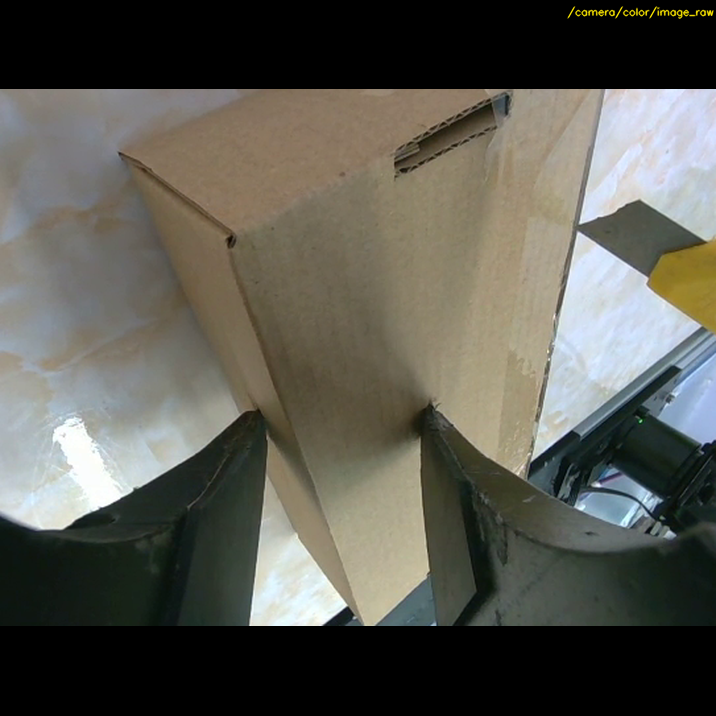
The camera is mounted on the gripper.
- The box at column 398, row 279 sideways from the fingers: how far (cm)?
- 1.1 cm to the right.
